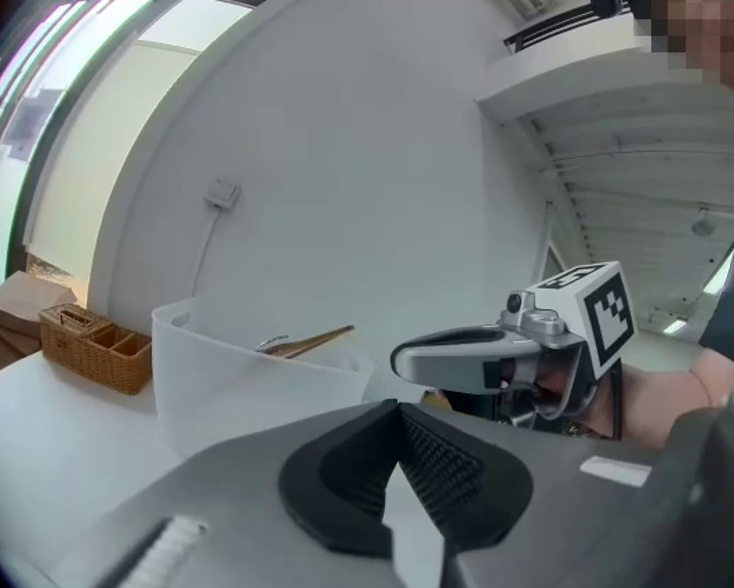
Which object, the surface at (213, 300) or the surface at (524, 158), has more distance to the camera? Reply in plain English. The surface at (524, 158) is farther.
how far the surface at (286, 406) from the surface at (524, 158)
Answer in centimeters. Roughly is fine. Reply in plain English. The distance is about 198 centimetres.
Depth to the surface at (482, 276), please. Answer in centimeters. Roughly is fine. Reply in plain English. The depth is 112 centimetres.
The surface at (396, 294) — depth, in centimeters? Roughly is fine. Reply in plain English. It's roughly 89 centimetres from the lens.
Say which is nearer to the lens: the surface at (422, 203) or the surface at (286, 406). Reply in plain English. The surface at (286, 406) is closest.
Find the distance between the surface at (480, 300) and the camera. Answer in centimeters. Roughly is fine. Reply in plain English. Estimated at 115 centimetres.
